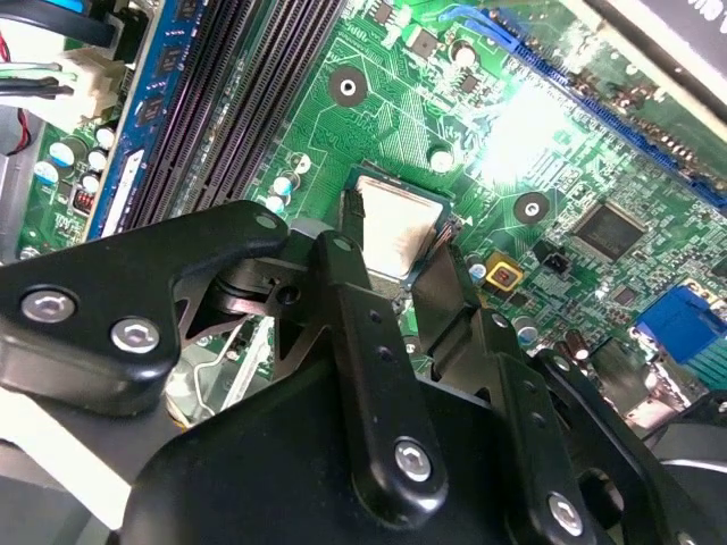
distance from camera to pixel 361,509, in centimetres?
Close to 6.0 cm.
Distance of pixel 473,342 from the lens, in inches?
4.6 in or so.
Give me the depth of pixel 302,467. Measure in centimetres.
Approximately 6.2 cm.
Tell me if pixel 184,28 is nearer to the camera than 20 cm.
yes
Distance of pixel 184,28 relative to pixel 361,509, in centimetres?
It comes to 12.1 cm.
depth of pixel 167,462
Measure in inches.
Estimated at 2.2 in.
